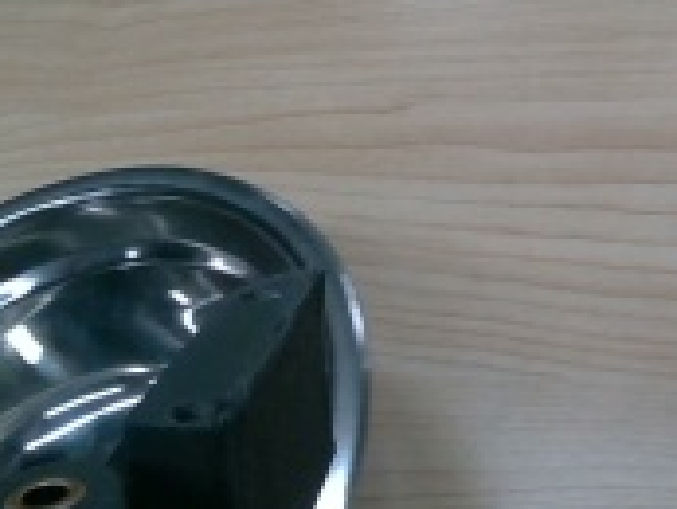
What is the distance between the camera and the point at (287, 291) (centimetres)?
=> 9.9 centimetres.
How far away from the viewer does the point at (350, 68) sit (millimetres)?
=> 272 millimetres.
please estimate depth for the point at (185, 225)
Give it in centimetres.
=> 19.8 centimetres.
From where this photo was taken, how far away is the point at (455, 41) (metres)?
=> 0.263 metres.
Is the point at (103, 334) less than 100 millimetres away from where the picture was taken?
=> No.
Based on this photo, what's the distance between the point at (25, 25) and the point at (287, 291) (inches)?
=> 12.4 inches.
